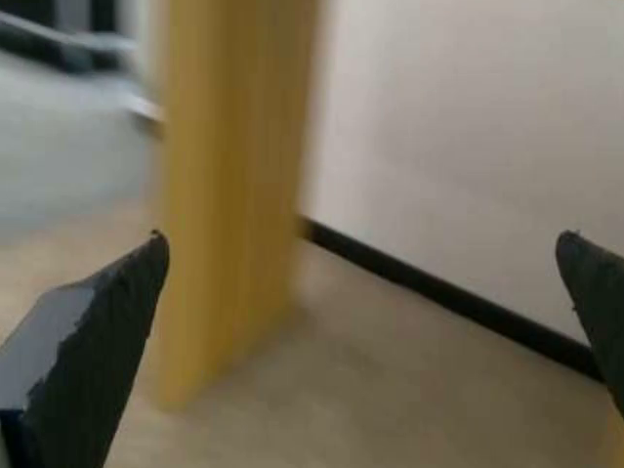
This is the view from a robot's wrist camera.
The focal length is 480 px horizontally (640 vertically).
<question>From the camera's viewpoint, is point (293, 151) closer in than point (477, 316)? Return a boolean.</question>
<answer>true</answer>
<question>What depth does the camera see point (417, 343) at?</question>
<answer>roughly 1.054 metres</answer>
<question>Looking at this photo, what's the depth of point (406, 161)?</question>
<answer>roughly 1.206 metres</answer>
